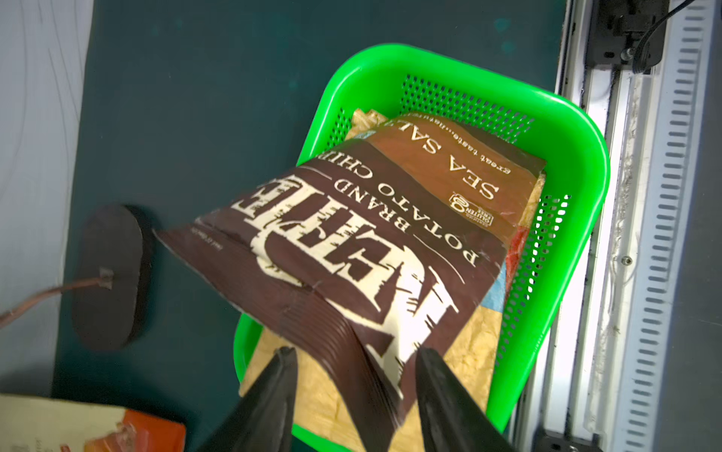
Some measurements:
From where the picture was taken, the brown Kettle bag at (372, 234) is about 15.4 cm away.
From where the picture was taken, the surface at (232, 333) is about 37.1 cm away.
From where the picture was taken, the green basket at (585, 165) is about 21.6 cm away.
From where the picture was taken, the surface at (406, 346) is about 12.3 cm away.
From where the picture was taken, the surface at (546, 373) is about 30.6 cm away.
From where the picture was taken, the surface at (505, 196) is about 21.5 cm away.
